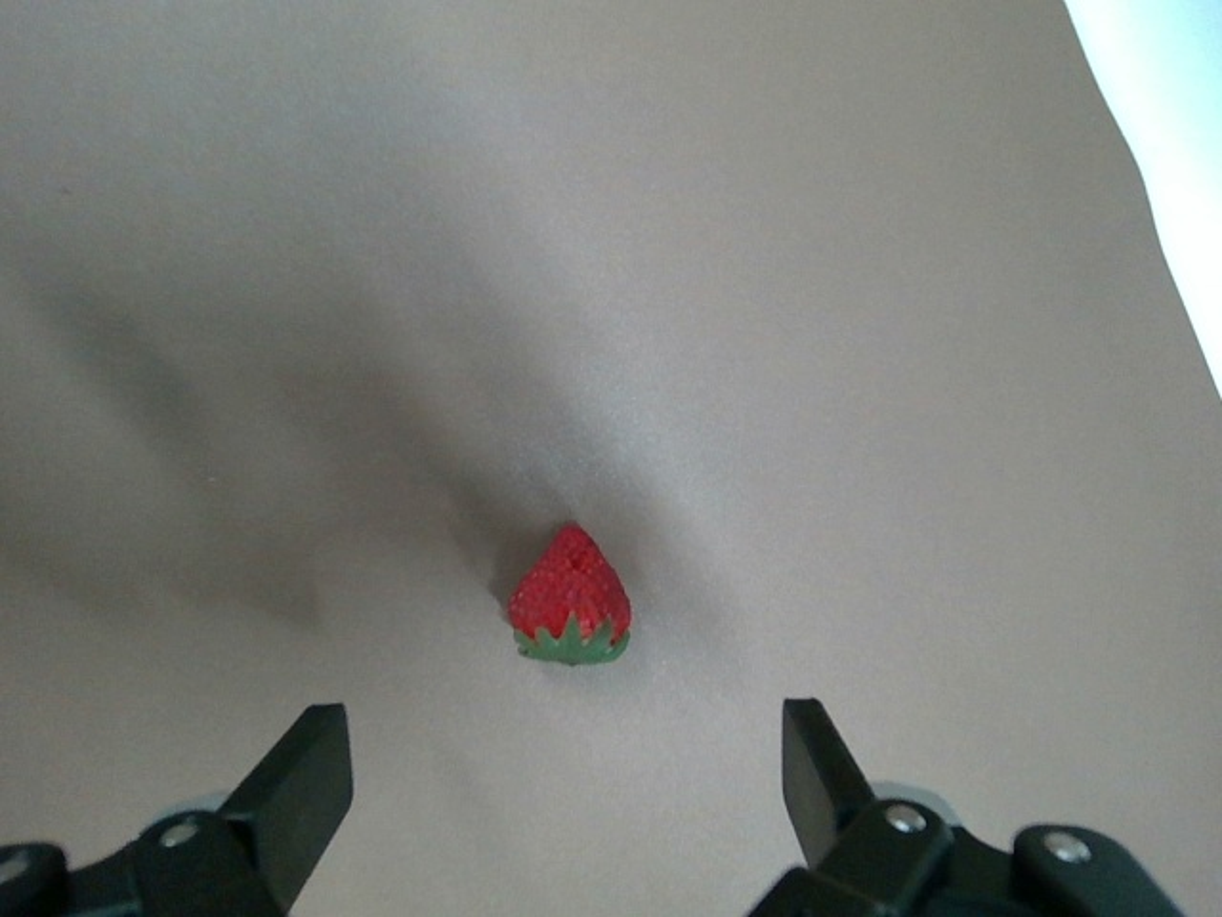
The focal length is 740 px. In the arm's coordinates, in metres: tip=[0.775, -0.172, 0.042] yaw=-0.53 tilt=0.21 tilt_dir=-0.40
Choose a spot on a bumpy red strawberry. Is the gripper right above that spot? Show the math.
Bumpy red strawberry: pixel (569, 612)
Spot straight below the gripper: (544, 664)
Gap right in the picture: about 0.003 m
Gap up in the picture: about 0.023 m
Picture right, in the arm's axes = (cos(yaw), sin(yaw)) = (cos(-0.53), sin(-0.53)) = (0.863, -0.506)
Picture up, in the arm's axes = (-sin(yaw), cos(yaw)) = (0.506, 0.863)
Move = gap right * picture right + gap up * picture up = 0.003 * (0.863, -0.506) + 0.023 * (0.506, 0.863) = (0.014, 0.018) m
Goal = tip + move = (0.775, -0.172) + (0.014, 0.018) = (0.789, -0.154) m
Length of the move = sqrt(0.014^2 + 0.018^2) = 0.023 m
Lined up (within 0.02 m)? 0.023 >= 0.02, so no
